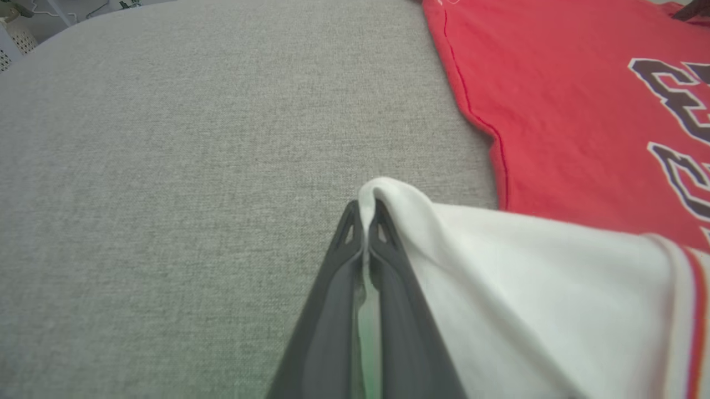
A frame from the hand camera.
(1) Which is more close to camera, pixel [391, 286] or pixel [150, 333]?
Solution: That's pixel [391, 286].
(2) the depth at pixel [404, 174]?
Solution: About 12.8 cm.
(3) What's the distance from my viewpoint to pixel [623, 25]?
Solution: 20.1 cm from the camera.
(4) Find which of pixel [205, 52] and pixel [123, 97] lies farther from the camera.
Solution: Pixel [205, 52], I'd say.
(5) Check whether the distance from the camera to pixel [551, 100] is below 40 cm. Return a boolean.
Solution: True
